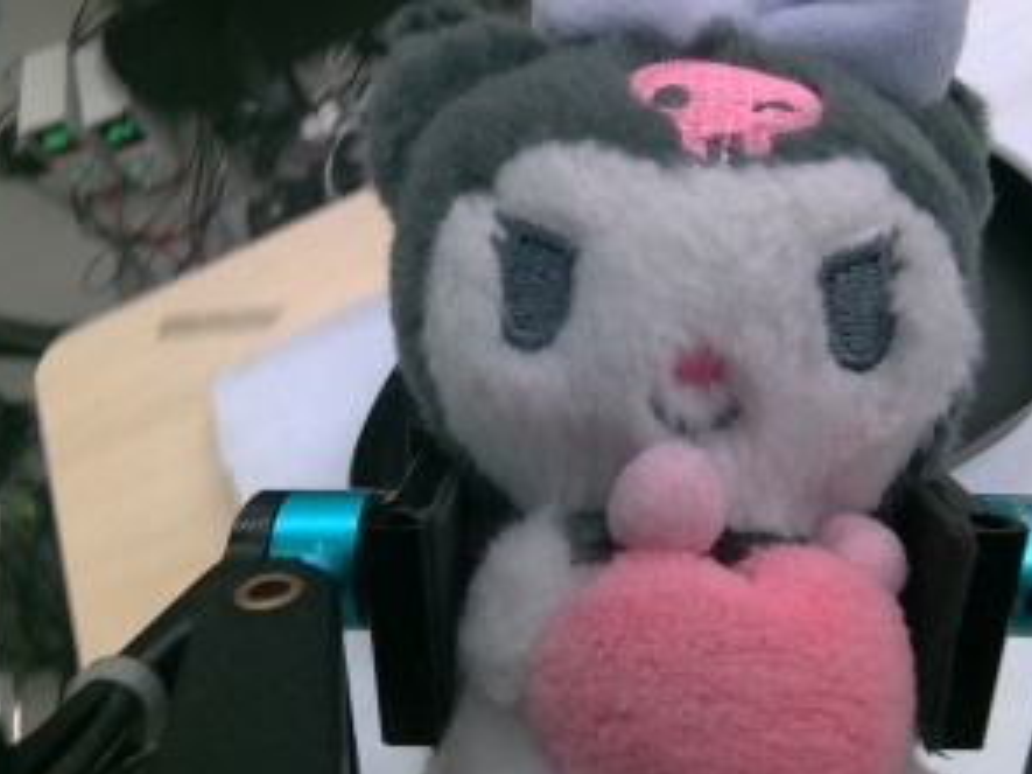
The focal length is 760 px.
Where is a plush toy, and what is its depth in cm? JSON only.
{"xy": [690, 218], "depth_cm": 6.7}
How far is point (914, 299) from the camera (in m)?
0.07
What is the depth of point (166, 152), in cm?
130.8
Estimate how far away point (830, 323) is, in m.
0.07
